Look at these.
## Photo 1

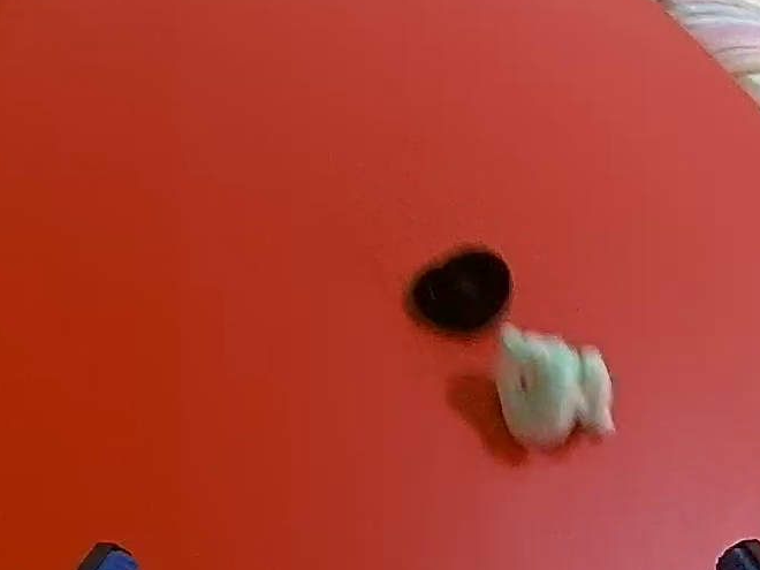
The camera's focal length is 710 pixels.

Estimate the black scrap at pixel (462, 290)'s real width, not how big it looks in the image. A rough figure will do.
Side to side, the width of the black scrap at pixel (462, 290) is about 43 mm.
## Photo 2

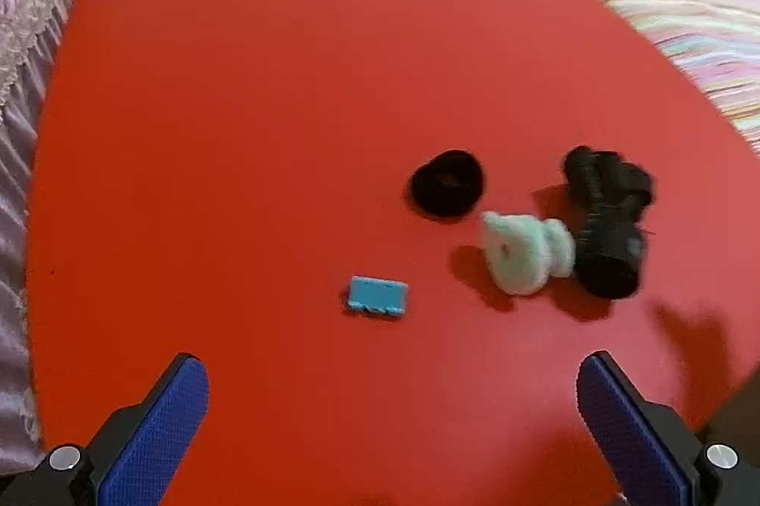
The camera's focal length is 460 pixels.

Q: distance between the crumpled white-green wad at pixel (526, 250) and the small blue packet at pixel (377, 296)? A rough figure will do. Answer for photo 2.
distance from the crumpled white-green wad at pixel (526, 250) to the small blue packet at pixel (377, 296) is roughly 71 mm
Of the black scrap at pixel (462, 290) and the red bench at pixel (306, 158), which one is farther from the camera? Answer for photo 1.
Between the red bench at pixel (306, 158) and the black scrap at pixel (462, 290), the more distant from the lens is the red bench.
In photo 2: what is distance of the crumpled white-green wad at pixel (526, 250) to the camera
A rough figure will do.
Along the camera's viewing axis, the crumpled white-green wad at pixel (526, 250) is 202 mm out.
